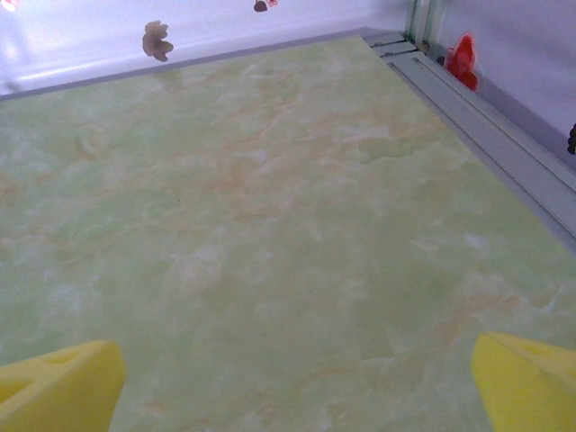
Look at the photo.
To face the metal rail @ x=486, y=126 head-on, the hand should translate 17 cm right and 2 cm up.
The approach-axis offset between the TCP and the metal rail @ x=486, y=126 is 24 cm.
